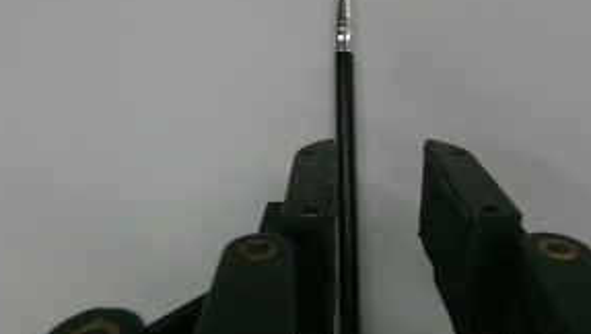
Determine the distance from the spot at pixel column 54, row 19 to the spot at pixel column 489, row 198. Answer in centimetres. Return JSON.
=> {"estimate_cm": 14.4}
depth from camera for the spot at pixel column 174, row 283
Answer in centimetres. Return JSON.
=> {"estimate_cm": 12.3}
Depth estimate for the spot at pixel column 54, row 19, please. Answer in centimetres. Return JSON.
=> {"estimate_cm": 15.0}
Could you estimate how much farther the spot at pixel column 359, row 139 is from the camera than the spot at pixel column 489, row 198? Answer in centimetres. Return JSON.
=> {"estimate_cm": 5.8}
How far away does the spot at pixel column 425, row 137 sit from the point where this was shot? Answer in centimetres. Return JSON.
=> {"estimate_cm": 13.1}
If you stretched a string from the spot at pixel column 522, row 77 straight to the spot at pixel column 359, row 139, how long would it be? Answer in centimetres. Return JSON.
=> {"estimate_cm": 5.7}
